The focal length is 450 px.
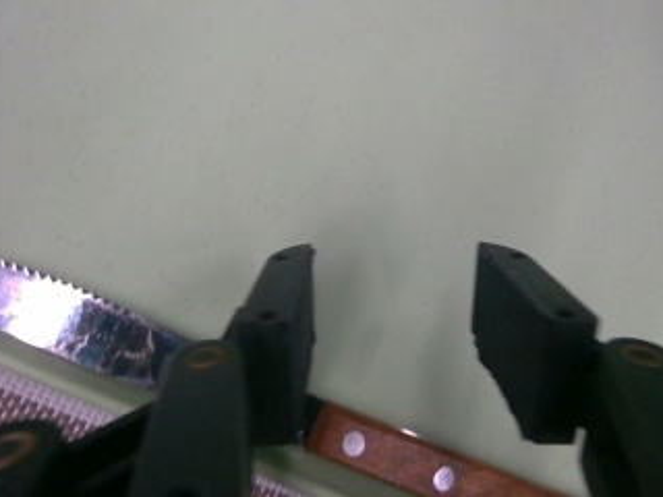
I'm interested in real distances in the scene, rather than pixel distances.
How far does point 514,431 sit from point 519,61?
13.3 cm

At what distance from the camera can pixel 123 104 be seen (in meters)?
0.13

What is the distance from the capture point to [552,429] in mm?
73

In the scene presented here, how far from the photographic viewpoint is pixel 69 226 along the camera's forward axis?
123 millimetres

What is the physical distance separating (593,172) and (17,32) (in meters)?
0.19

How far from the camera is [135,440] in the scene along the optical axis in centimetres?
6.6

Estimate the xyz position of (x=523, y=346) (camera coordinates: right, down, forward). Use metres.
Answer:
(0.033, 0.017, 0.076)

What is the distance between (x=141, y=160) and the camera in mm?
130

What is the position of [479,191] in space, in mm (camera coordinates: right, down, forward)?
(52, -20, 154)

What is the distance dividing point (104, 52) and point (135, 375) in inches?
3.58

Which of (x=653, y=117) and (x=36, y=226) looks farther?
(x=653, y=117)

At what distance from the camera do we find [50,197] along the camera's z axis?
12.3cm

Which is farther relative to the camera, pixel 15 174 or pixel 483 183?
pixel 483 183

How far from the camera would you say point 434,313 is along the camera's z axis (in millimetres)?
143

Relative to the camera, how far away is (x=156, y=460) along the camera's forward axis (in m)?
0.05

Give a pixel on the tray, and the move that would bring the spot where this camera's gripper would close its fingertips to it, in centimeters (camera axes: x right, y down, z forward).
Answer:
(353, 125), offset (-0.9, -4.8, 3.4)

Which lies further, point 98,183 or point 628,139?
point 628,139

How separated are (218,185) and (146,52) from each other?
0.04 metres

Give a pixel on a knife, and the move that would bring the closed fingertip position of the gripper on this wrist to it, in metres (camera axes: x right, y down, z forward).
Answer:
(54, 315), offset (-0.087, 0.010, 0.005)
